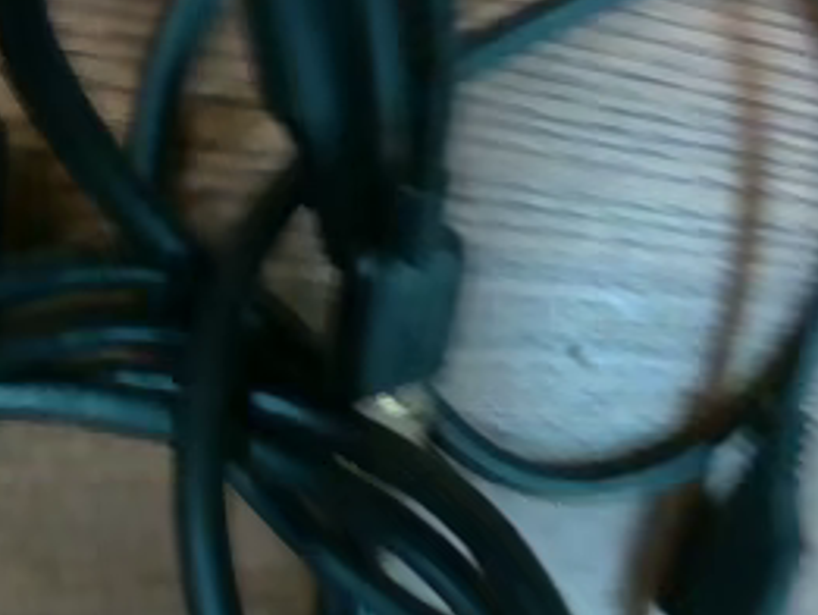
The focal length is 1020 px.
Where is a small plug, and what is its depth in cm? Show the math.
Location: (728, 582)
Endpoints: (699, 505), (804, 545)
Size in the image = sqrt((804 - 699)^2 + (545 - 505)^2) = 112 px
Real size: about 1.9 cm
Depth = focal length * real size / size in the image = 1020 * 1.9 / 112 = 17.3 cm
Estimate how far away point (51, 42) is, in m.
0.115
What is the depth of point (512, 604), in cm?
14.3
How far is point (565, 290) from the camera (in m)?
0.161
